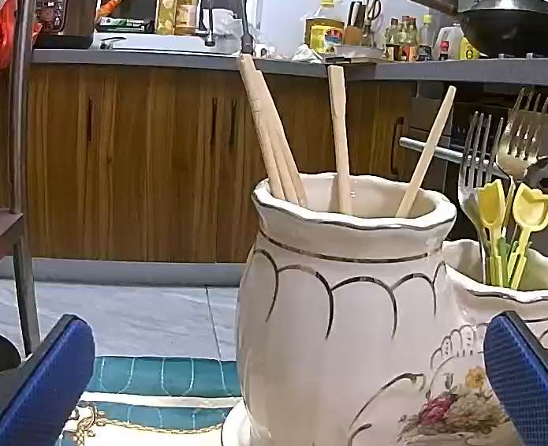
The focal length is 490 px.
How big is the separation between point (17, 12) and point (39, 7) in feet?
2.717

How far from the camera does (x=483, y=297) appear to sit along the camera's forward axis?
0.648 ft

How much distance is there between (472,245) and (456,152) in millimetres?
679

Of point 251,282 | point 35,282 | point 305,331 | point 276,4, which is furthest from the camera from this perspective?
point 276,4

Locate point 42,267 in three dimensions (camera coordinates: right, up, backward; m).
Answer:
(-0.793, -0.162, -1.533)

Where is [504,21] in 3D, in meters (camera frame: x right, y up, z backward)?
(0.563, 0.483, -1.018)

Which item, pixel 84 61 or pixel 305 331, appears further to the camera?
pixel 84 61

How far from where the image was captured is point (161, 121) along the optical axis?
148.1 centimetres

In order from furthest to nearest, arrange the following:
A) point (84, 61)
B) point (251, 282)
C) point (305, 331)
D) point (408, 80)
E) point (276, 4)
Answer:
point (276, 4) → point (84, 61) → point (408, 80) → point (251, 282) → point (305, 331)

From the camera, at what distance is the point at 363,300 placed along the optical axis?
0.556 feet

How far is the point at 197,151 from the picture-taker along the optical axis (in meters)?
1.533

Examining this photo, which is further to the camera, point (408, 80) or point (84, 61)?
point (84, 61)

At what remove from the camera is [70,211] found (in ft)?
4.916

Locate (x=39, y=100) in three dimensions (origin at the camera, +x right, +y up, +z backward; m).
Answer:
(-0.744, 0.374, -1.377)

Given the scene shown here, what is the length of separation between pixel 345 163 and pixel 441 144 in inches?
32.97

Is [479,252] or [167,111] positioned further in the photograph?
[167,111]

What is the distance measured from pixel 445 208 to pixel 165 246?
4.841ft

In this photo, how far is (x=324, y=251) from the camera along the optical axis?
0.170m

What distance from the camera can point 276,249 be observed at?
0.184 m

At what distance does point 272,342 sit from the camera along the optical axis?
0.598 ft

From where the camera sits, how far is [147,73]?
1.429 meters

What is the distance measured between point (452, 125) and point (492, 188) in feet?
2.555

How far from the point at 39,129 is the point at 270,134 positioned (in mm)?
1427
